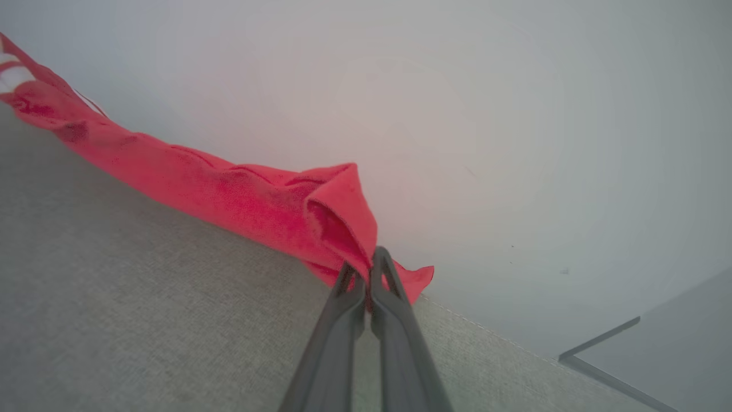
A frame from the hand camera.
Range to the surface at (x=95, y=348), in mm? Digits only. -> 143
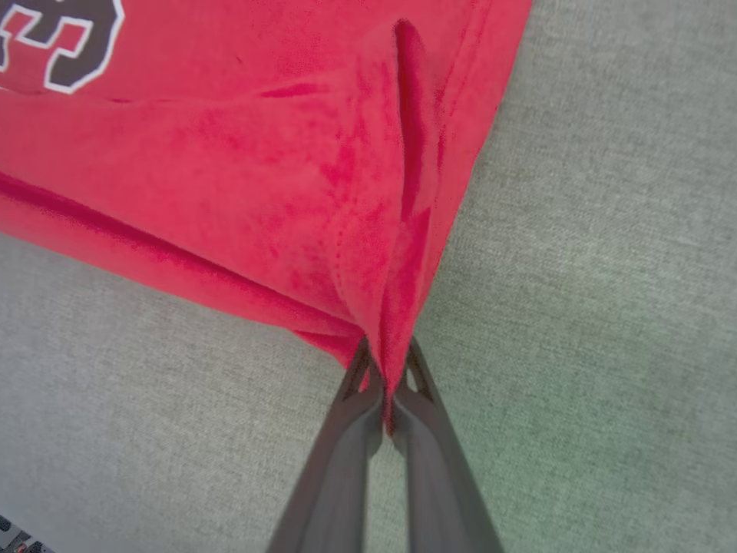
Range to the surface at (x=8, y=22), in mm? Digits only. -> 152
